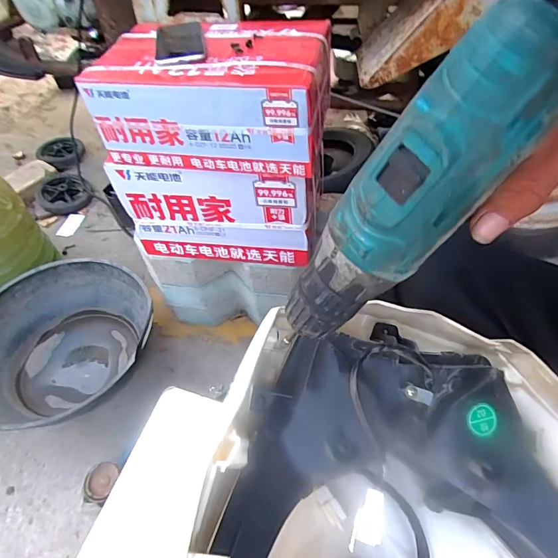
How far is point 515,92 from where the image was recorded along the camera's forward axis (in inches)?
5.23

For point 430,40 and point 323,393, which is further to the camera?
point 430,40

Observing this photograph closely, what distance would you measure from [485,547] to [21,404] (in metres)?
0.828

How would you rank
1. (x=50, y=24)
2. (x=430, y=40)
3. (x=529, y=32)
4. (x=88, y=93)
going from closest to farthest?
(x=529, y=32) < (x=88, y=93) < (x=430, y=40) < (x=50, y=24)

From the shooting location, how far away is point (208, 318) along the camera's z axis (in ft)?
2.953

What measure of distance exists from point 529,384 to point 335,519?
20.0cm

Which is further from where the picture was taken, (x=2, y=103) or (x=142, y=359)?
(x=2, y=103)

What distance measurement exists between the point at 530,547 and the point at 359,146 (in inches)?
36.78

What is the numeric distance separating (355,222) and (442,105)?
0.058m

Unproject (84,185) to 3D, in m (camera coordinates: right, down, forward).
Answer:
(-0.604, -0.291, 1.224)

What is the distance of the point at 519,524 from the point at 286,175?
446mm

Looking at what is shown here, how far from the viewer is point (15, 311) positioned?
2.844 ft

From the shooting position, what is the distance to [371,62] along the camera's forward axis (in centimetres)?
71.6

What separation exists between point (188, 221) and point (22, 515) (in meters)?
0.590

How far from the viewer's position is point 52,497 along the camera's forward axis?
0.707m

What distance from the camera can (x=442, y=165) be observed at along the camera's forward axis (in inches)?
5.94

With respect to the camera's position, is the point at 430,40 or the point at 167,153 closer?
the point at 167,153

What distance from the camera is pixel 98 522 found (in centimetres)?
37.0

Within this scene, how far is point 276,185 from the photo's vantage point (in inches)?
22.76

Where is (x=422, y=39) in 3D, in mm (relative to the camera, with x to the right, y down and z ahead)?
(237, -394, 651)

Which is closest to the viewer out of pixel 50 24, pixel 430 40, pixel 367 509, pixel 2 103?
pixel 367 509

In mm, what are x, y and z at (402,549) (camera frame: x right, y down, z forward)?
(103, 227, 332)

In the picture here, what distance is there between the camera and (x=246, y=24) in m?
0.576
